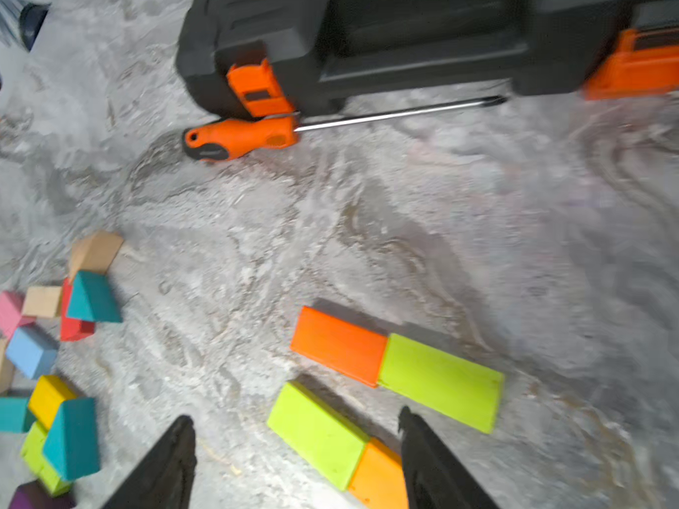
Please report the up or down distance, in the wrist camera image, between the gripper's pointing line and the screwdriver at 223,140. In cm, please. Up by 3.5 cm.
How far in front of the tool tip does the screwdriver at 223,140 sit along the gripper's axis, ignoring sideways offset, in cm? 22.5 cm.
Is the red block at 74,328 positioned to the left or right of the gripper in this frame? Left.
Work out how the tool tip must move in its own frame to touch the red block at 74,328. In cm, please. Left by 21.5 cm, down by 12.0 cm, forward by 18.5 cm.
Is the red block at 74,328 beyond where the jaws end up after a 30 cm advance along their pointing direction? No.
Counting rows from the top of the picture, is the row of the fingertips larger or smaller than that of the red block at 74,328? Larger.
